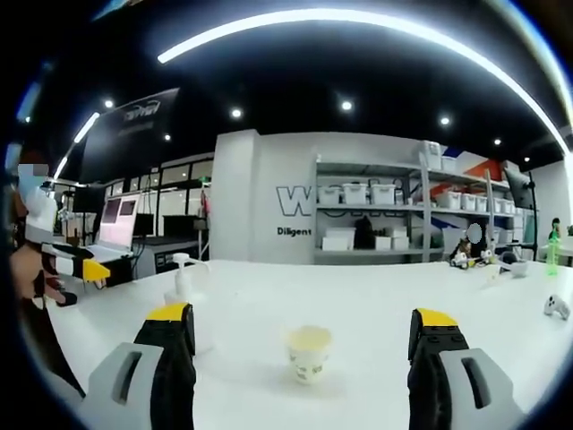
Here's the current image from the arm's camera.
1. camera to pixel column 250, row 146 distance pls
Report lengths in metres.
2.93
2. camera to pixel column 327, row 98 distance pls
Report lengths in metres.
2.52
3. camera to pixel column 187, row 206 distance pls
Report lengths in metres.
3.95
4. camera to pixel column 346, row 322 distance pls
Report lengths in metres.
0.43
